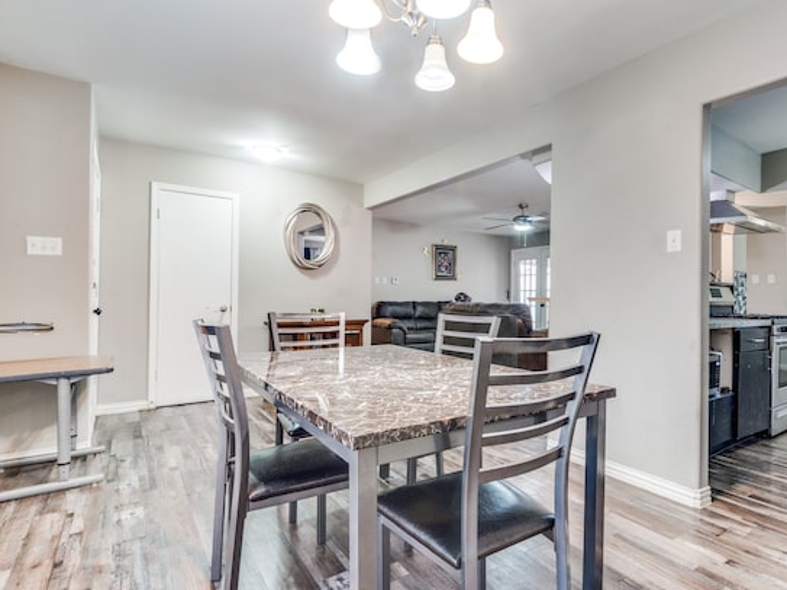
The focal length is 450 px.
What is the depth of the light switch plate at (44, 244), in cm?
273.6
